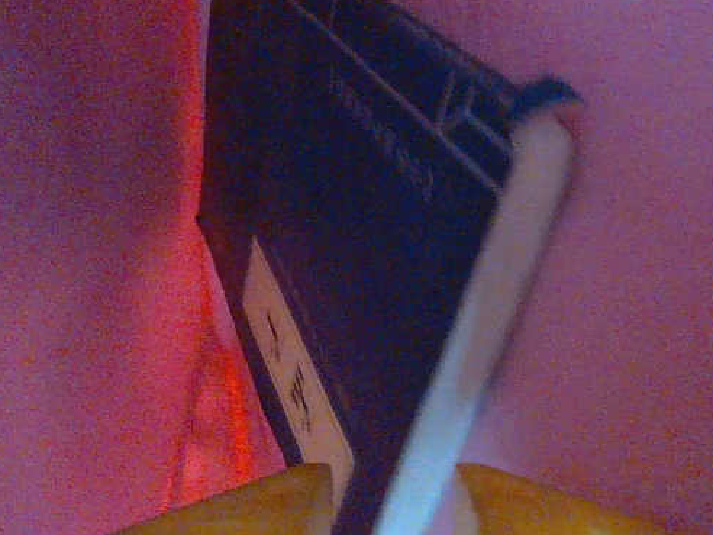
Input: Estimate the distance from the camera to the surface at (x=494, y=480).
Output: Roughly 3.2 in
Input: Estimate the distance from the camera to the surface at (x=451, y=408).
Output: Roughly 3.6 in
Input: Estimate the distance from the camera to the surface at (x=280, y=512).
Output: Roughly 2.9 in
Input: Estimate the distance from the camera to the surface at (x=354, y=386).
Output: Roughly 4.4 in
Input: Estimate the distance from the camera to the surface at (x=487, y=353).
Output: Roughly 3.3 in
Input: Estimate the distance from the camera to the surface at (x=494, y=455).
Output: Roughly 3.7 in
